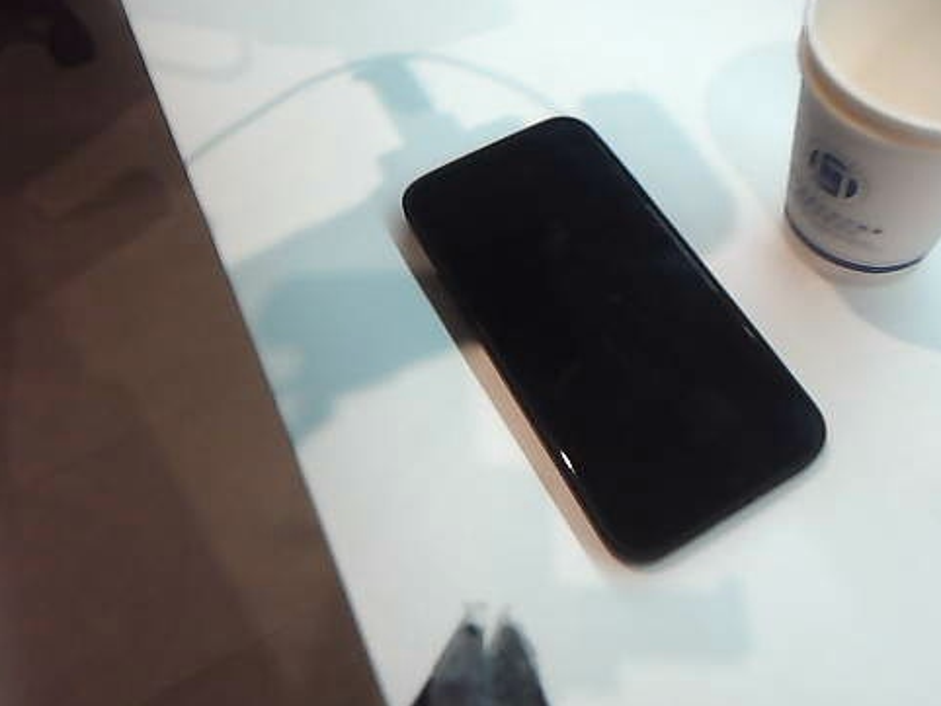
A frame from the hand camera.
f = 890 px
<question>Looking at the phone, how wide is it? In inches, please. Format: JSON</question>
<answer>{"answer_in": 3.5}</answer>
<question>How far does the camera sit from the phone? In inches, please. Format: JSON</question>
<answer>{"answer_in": 11.8}</answer>
